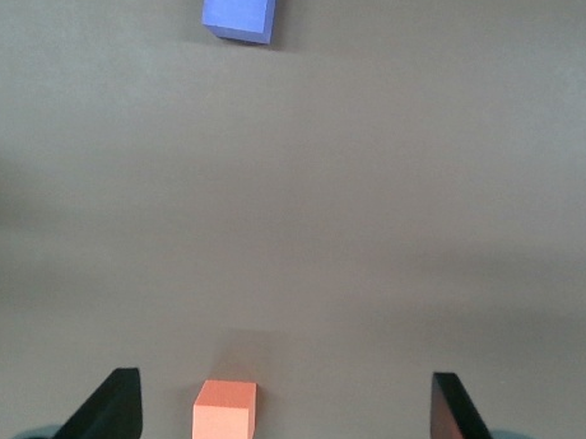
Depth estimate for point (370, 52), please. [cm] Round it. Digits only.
51

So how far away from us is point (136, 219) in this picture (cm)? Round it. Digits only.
56

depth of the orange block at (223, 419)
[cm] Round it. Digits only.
54

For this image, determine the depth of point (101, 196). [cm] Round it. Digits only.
56

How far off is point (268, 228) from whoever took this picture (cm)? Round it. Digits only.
55

